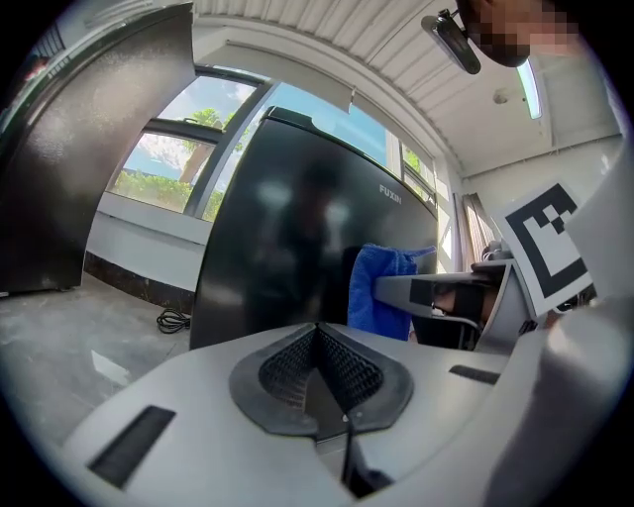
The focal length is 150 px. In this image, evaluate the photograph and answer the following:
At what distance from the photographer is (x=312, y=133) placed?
169mm

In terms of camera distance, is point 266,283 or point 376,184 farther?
point 376,184

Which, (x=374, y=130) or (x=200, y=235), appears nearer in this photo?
(x=200, y=235)

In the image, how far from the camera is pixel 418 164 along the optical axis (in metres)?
2.02

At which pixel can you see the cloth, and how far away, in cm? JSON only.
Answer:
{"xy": [366, 285], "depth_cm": 15.8}

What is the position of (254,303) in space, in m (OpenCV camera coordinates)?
(-0.060, 0.051, 0.135)

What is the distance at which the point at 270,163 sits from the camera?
148mm

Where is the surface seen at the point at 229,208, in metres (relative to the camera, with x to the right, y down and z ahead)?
(-0.083, -0.041, 0.131)

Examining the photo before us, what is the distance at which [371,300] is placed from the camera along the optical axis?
155 mm

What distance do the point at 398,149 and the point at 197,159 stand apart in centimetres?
220.5

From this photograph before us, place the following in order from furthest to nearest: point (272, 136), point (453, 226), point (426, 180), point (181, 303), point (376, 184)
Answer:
point (426, 180) > point (453, 226) > point (181, 303) > point (376, 184) > point (272, 136)

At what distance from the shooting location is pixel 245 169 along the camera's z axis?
0.452ft

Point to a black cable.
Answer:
(169, 322)

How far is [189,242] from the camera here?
0.51m

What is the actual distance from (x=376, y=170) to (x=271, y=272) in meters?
0.21

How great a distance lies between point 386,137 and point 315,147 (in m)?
2.54

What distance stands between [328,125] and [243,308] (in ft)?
6.44

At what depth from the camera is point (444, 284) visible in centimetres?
9.0

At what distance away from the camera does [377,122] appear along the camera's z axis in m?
1.44
